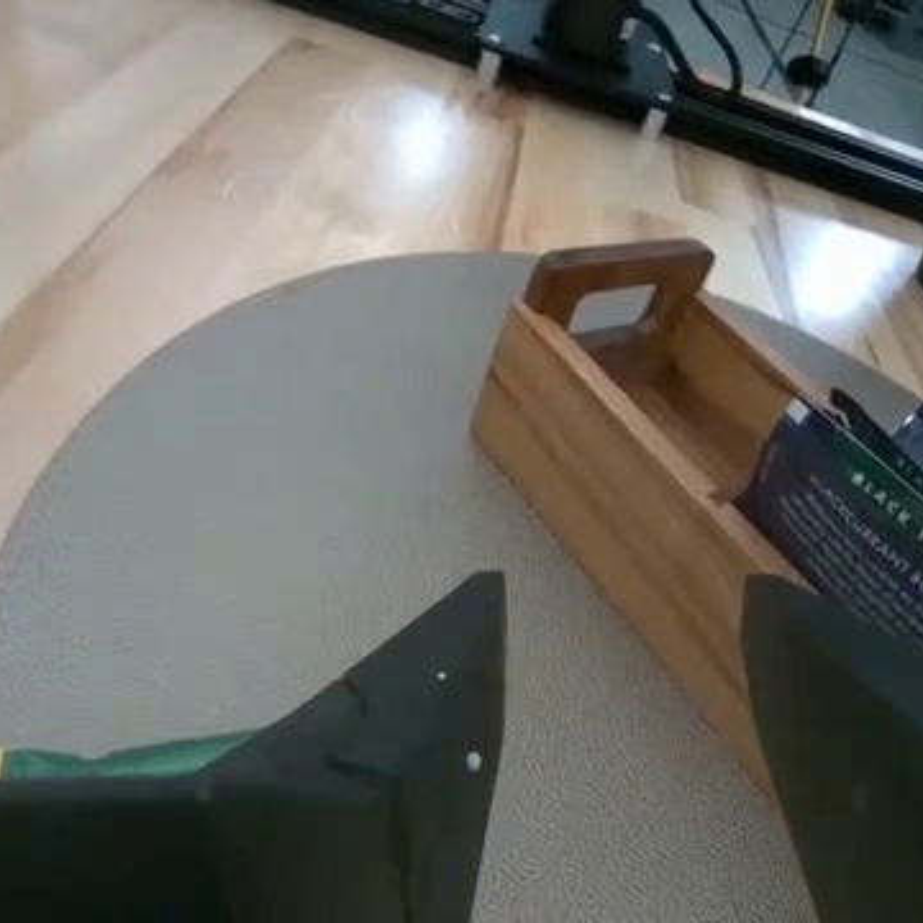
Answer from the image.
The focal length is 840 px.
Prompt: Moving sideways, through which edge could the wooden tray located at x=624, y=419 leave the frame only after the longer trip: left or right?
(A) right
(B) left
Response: (B) left

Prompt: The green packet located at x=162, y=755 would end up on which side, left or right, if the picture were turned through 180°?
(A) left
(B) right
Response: (B) right

